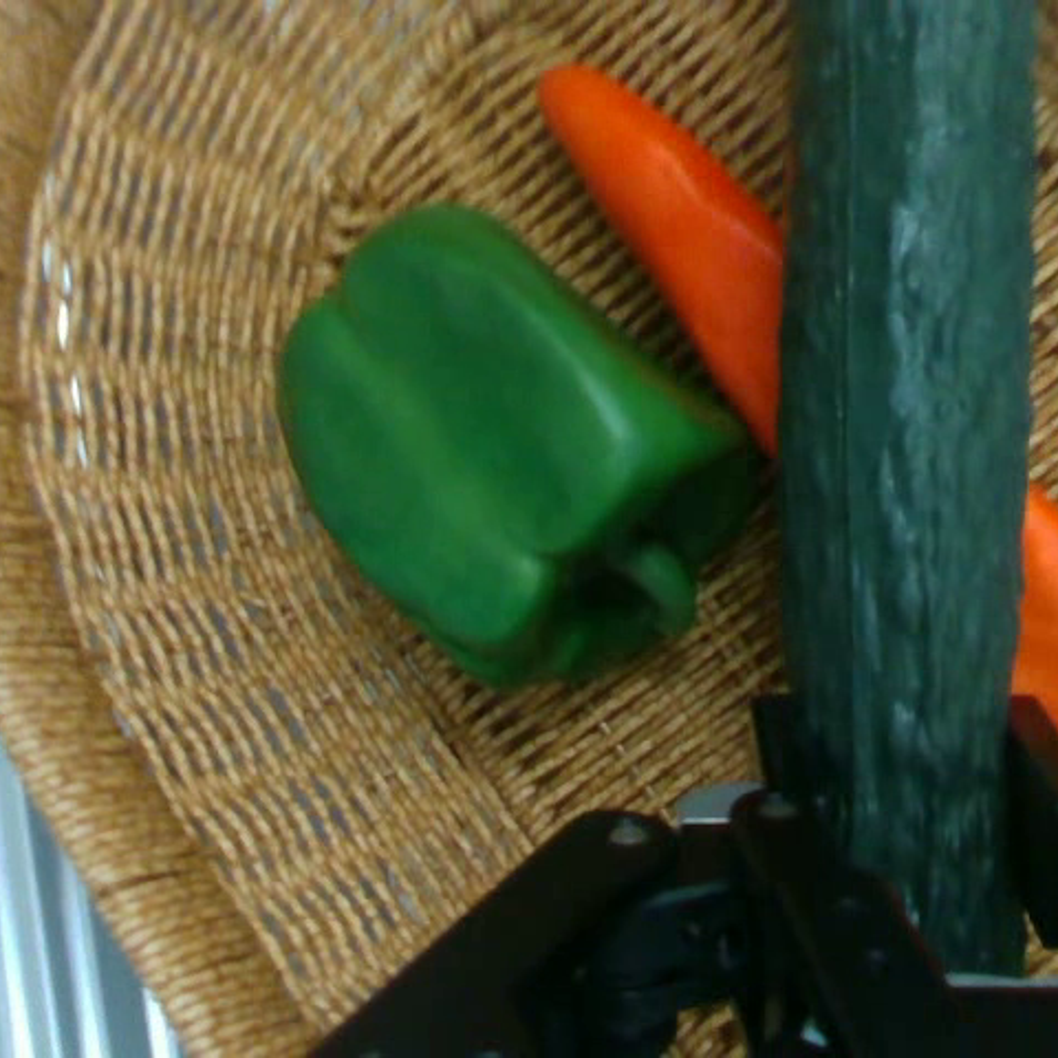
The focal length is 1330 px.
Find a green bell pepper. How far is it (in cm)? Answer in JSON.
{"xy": [512, 472], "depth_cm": 22.4}
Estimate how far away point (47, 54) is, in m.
0.266
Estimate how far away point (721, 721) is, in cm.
27.7
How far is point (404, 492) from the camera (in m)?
0.231
